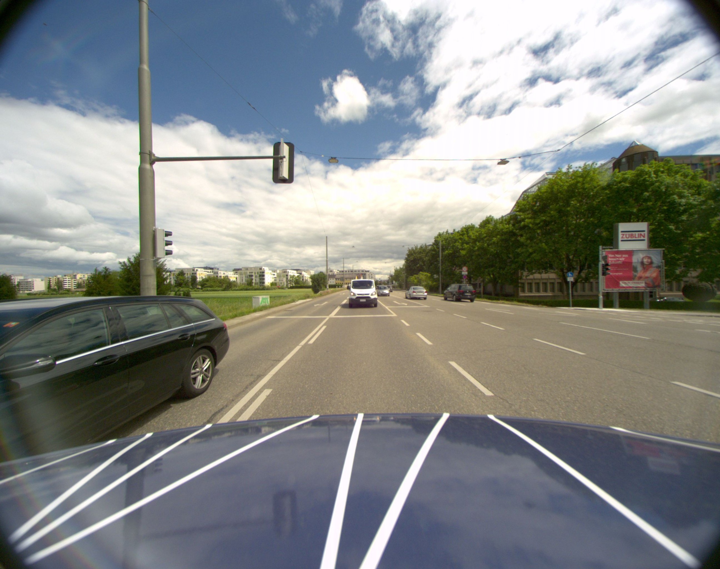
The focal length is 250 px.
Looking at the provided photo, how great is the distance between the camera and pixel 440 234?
5149cm

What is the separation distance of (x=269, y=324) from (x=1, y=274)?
29129 mm

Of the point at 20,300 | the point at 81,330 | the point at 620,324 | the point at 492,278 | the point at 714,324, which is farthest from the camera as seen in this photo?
the point at 492,278

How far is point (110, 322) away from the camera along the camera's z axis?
8.82ft

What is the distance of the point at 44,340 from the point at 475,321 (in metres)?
11.8

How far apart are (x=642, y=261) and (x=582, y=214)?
6.85m

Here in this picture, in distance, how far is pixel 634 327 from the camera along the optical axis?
9.64 m

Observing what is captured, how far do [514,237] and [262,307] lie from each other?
3165cm

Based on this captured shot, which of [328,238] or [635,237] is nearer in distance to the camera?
[635,237]

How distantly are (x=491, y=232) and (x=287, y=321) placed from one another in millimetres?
30561

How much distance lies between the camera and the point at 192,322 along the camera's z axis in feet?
13.2

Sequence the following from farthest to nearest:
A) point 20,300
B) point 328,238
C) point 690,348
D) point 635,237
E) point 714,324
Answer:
point 328,238
point 20,300
point 635,237
point 714,324
point 690,348

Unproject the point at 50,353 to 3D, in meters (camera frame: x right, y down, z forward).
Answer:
(-2.85, 0.61, 2.32)

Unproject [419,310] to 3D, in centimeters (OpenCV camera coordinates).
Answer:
(374, 145, 1615)

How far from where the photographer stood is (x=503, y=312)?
581 inches

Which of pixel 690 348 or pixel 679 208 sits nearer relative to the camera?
pixel 690 348

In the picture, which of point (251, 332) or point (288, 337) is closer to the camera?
point (288, 337)

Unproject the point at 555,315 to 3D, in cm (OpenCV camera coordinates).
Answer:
(1037, 152, 1354)

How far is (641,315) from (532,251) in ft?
40.2

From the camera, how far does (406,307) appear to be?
722 inches

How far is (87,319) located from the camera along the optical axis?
2530 mm

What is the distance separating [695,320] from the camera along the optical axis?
42.2 feet

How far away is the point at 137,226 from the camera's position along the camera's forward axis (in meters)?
7.16
